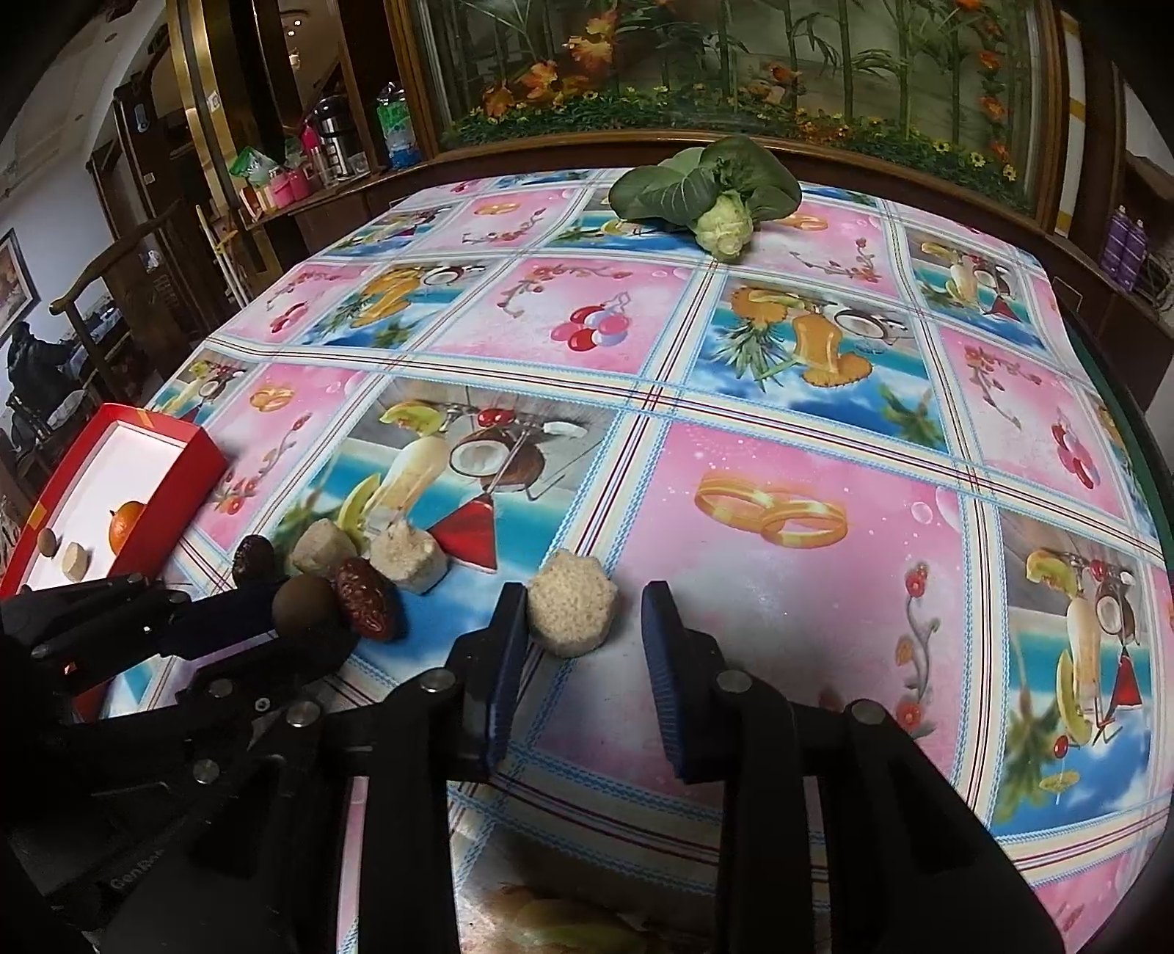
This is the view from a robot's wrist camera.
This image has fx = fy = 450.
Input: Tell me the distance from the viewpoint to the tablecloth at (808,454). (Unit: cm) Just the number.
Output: 15.5
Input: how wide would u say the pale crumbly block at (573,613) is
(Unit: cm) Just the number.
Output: 2.4
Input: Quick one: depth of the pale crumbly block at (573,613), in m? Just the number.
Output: 0.111
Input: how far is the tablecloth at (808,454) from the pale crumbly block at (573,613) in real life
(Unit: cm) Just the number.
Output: 10.8
